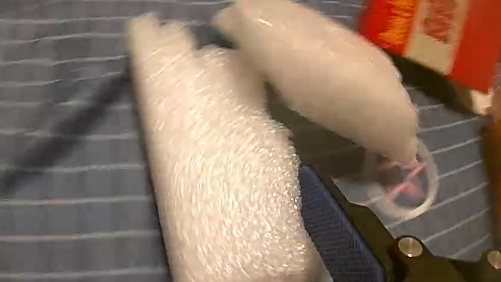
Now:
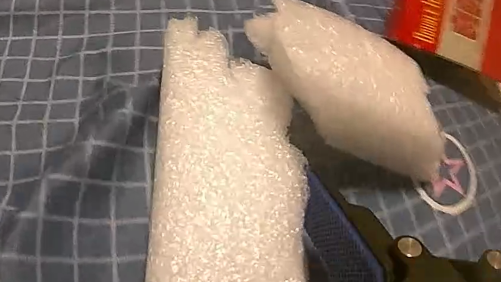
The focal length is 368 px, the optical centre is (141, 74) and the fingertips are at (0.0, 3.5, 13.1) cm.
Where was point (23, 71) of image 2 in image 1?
out of view
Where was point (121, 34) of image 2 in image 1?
[90, 20]
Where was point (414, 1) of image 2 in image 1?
[384, 1]
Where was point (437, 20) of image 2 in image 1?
[407, 22]
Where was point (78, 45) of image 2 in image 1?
[48, 29]
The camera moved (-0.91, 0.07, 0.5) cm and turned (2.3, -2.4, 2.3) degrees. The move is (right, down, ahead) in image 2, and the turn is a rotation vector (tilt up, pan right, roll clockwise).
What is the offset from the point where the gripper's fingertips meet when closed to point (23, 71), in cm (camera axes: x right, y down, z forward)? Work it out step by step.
Same point in image 1: out of view, so can't triangulate
Estimated depth ~ 15.8 cm
Right of the camera ~ -5.3 cm
Down from the camera ~ -0.1 cm
Offset = (right, down, depth) - fingertips = (-5.3, -0.1, 15.8) - (0.0, 3.5, 13.1) = (-5.3, -3.6, 2.7) cm
Between the fingers? no
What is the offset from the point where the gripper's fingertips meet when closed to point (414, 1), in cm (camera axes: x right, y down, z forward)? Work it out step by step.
Same point in image 1: (384, 1)
Lens distortion: too large to triangulate
Estimated depth ~ 14.2 cm
Right of the camera ~ 13.5 cm
Down from the camera ~ -3.6 cm
Offset = (right, down, depth) - fingertips = (13.5, -3.6, 14.2) - (0.0, 3.5, 13.1) = (13.5, -7.1, 1.1) cm
Between the fingers? no
